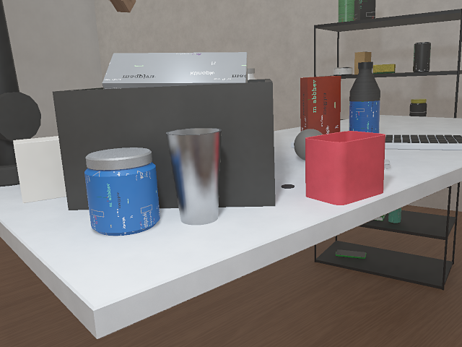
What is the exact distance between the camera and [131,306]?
373 mm

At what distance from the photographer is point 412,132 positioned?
1.219 meters

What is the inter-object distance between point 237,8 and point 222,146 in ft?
10.113

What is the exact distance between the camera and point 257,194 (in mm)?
596

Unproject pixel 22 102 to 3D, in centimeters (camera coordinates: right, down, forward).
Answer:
(-38.7, -13.2, 79.6)

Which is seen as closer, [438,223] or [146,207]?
[146,207]

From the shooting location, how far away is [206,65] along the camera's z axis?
0.591m

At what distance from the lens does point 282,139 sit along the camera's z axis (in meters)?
1.196

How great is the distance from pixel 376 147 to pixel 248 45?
9.716 feet

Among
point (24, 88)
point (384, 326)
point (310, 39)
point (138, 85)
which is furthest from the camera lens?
point (24, 88)

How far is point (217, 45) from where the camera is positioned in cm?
356.7

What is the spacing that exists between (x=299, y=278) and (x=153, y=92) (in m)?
1.578

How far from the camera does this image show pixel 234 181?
59.5 centimetres

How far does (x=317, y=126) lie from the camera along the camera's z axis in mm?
938

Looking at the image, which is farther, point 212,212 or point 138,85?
point 138,85

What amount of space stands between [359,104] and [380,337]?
0.991m

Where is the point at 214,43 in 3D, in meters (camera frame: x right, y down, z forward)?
(-0.142, -1.089, 3.582)

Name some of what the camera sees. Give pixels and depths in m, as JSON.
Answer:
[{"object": "cup", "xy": [196, 173], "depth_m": 0.515}, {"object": "box", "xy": [40, 168], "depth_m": 0.673}]
